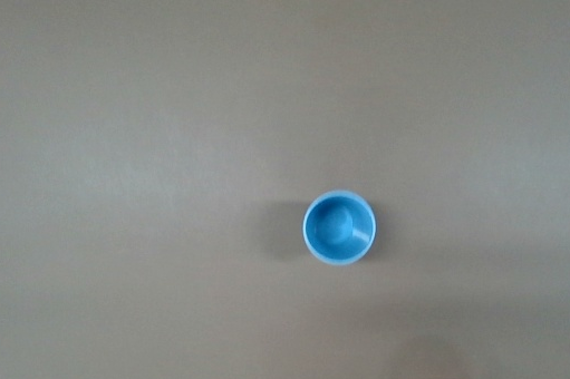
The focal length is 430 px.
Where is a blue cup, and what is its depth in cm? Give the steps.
Pixel: (340, 224)
Endpoints: (339, 190), (339, 264)
Span in the image = 264 − 190 = 74 px
True span ≈ 9.7 cm
Distance from the camera = focal length × true span / span in the image = 430 × 9.7 / 74 = 56.4 cm
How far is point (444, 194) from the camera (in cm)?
60.3
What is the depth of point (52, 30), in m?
0.579
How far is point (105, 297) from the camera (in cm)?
61.7
